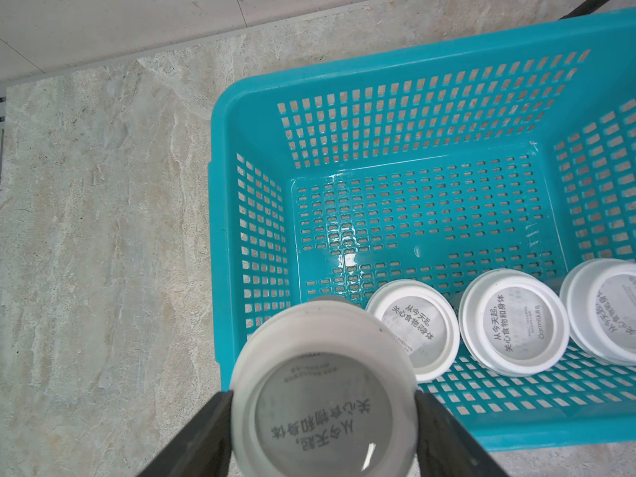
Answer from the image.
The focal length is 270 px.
(1) How far off is the teal basket near 220,124 from whoever took this picture (cm)? Answer in a sentence.
Solution: I'd estimate 21 cm.
(2) Of the point at 561,246 and the point at 101,97, which lies nearer to the camera? Answer in a sentence.
Solution: The point at 561,246 is nearer the lens.
(3) camera to the point at 392,80 distance pls
[cm] Tell me briefly.
Solution: 21 cm from the camera.
